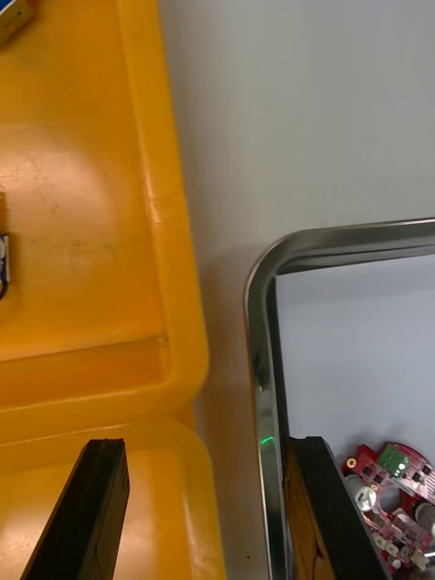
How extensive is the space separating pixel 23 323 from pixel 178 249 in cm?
12.1

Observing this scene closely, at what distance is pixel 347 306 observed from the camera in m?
0.232

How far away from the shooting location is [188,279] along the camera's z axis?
154 mm

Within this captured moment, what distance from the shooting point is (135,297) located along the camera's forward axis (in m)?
0.218

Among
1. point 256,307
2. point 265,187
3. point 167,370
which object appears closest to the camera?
point 167,370

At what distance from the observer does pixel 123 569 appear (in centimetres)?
23.0

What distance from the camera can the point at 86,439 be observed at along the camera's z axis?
15.7cm

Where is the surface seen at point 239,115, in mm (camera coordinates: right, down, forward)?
(19, -101, 217)

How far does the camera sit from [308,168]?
8.83 inches

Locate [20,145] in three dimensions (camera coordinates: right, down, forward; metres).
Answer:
(-0.109, -0.078, 0.203)

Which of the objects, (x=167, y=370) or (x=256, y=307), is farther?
(x=256, y=307)

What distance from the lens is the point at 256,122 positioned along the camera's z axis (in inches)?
8.61

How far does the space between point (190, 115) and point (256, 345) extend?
0.464 feet

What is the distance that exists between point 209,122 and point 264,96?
38mm

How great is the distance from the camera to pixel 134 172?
0.212 meters

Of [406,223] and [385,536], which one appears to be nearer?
[406,223]

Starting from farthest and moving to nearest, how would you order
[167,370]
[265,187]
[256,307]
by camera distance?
1. [265,187]
2. [256,307]
3. [167,370]

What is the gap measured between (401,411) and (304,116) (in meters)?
0.208

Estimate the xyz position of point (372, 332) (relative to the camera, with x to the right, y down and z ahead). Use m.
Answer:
(0.109, 0.034, 0.236)

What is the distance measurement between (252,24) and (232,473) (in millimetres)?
284

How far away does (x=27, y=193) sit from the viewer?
8.11 inches

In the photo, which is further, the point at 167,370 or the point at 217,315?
the point at 217,315

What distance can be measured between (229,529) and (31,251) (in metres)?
0.222
